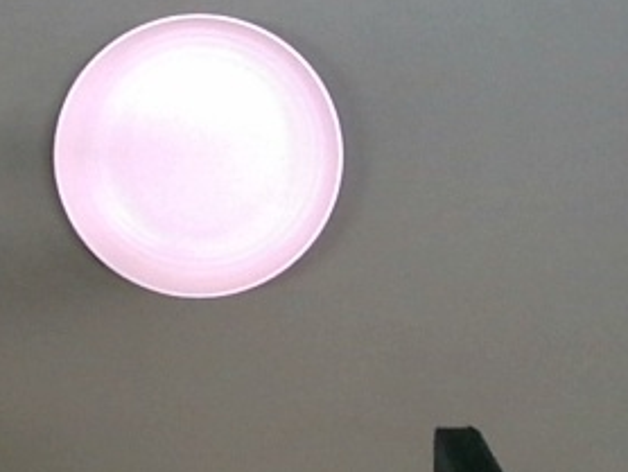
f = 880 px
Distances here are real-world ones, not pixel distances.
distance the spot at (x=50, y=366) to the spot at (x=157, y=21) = 26.7 centimeters.
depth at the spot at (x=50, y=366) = 64.4 centimeters.
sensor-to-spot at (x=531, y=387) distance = 69.2 centimeters.
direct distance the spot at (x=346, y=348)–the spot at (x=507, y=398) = 12.9 centimeters.
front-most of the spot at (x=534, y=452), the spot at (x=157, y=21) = The spot at (x=157, y=21).
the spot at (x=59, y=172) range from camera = 58.4 centimeters.
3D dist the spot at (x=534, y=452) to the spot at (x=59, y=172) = 41.5 centimeters.
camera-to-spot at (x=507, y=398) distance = 69.2 centimeters.
